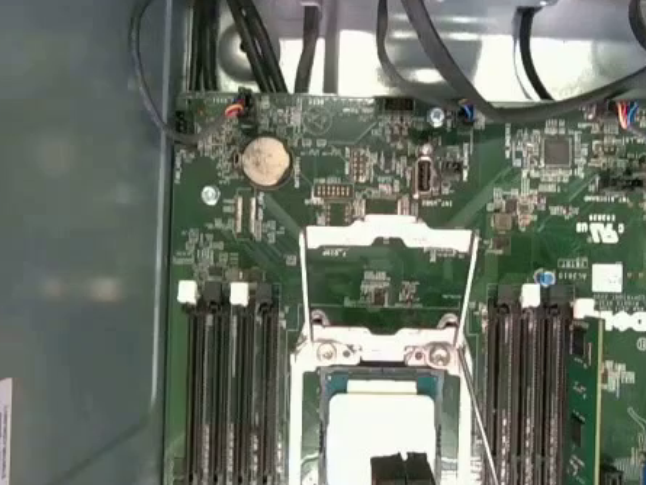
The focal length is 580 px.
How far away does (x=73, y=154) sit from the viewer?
17.0cm

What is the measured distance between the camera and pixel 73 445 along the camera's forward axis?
17.7 centimetres

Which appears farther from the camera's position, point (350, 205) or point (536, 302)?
point (350, 205)

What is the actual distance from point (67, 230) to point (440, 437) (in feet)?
0.53

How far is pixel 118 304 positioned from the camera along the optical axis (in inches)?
8.10

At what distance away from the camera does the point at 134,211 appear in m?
0.22

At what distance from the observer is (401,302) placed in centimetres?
24.0

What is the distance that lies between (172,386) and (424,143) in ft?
0.48

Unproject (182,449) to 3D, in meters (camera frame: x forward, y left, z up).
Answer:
(0.244, 0.058, -0.086)

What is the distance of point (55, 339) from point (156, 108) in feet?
0.30

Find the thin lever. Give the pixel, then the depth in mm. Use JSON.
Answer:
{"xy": [481, 427], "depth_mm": 231}

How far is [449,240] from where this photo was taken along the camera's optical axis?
0.781 ft

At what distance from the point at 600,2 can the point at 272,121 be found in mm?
159

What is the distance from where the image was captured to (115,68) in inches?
7.76

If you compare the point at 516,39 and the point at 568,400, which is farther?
the point at 516,39

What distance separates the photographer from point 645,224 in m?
0.23

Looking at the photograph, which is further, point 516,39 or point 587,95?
point 516,39

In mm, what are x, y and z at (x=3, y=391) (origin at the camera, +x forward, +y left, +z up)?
(142, 76, -35)
